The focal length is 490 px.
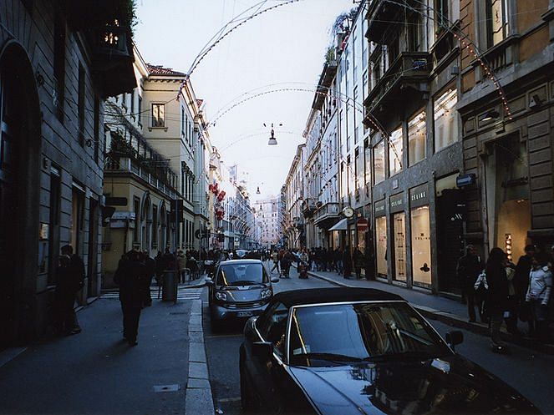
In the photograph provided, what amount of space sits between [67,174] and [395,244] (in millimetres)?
16315

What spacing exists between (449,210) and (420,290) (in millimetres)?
4919

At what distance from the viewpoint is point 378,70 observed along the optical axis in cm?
2645

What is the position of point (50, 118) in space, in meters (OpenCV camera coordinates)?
(-5.08, -1.99, 11.08)

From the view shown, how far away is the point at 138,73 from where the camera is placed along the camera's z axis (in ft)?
117

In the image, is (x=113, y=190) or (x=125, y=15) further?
(x=113, y=190)

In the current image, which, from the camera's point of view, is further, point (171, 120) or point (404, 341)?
point (171, 120)

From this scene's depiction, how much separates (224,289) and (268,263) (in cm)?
4477

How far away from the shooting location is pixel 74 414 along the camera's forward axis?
544 cm

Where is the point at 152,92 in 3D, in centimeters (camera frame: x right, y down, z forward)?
(-1000, -928, 3942)

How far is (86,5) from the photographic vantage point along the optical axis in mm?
12808

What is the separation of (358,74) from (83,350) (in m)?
27.6

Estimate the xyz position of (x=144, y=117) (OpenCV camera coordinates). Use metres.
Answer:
(-10.46, -7.16, 38.88)

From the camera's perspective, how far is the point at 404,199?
883 inches

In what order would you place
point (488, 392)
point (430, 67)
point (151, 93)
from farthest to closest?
point (151, 93) → point (430, 67) → point (488, 392)

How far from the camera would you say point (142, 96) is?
38631 mm

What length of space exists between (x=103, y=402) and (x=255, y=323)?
2.05 metres

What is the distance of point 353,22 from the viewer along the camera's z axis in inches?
1303

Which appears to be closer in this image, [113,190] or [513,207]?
[513,207]

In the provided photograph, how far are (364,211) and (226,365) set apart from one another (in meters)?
23.6

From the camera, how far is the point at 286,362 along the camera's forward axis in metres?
4.09

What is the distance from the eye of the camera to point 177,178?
1660 inches

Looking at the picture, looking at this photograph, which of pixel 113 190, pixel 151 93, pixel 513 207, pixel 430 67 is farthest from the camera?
pixel 151 93
